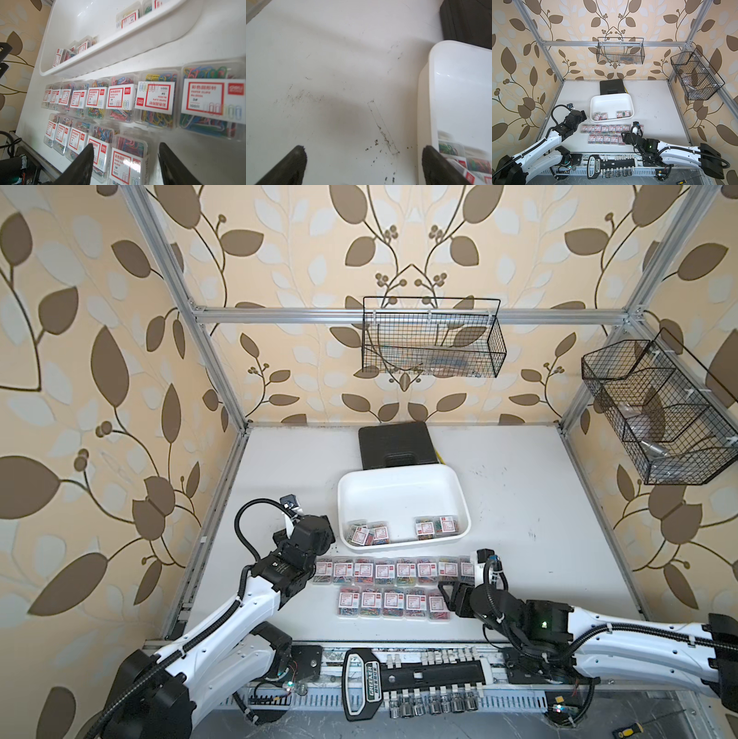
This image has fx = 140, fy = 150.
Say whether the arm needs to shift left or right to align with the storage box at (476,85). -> Right
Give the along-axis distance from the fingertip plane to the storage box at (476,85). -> 17.2 cm
